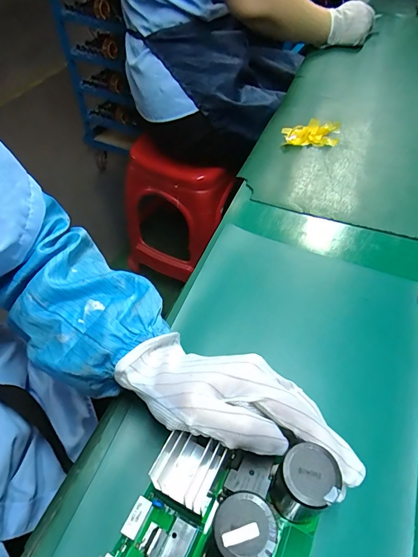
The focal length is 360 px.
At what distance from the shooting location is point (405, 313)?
37.4 cm

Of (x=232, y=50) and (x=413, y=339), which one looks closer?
(x=413, y=339)

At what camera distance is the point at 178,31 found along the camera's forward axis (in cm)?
73.8

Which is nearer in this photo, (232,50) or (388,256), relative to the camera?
(388,256)

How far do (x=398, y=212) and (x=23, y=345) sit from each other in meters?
0.475

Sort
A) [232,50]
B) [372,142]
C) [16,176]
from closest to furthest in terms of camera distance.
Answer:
[16,176] < [372,142] < [232,50]

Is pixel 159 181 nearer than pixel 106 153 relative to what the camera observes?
Yes

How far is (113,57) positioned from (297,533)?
1521 millimetres

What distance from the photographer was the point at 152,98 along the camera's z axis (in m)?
0.808

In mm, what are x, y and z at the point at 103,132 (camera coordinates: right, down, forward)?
(-461, -635, 1570)

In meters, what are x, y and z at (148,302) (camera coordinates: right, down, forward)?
(-0.050, 0.019, 0.296)

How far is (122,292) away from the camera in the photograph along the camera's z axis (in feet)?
1.032

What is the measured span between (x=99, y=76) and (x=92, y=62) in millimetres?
52

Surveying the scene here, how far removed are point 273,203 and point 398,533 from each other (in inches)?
13.90

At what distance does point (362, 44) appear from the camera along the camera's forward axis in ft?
2.627

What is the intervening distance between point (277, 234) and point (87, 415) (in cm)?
30.5

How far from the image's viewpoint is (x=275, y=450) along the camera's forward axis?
0.728 ft

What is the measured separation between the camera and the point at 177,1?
724 mm

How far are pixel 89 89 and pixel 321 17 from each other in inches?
42.24

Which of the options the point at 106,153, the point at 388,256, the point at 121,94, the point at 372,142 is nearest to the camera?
the point at 388,256

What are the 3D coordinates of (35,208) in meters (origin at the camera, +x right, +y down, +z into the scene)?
(-0.156, -0.063, 0.322)

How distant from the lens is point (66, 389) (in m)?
0.417

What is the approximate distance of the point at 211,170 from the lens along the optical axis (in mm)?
923
